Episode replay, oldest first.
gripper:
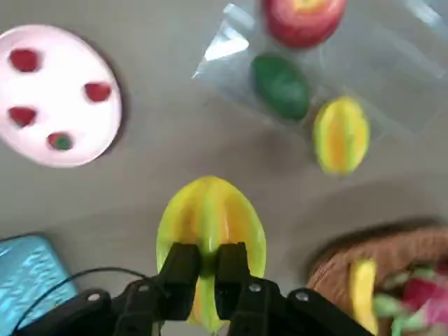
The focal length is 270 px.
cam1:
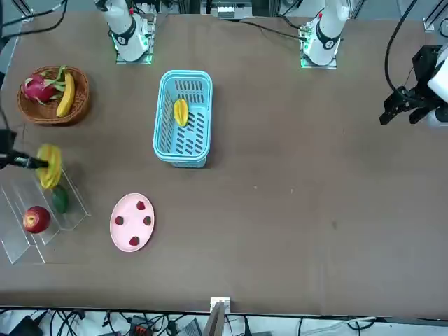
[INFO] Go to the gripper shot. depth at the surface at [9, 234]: 50.0 centimetres
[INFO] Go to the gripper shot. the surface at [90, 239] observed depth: 50.6 centimetres
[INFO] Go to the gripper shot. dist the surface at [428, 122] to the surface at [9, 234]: 75.7 centimetres
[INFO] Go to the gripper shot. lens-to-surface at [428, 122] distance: 42.9 centimetres
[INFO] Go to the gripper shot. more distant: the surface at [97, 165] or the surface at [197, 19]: The surface at [97, 165]
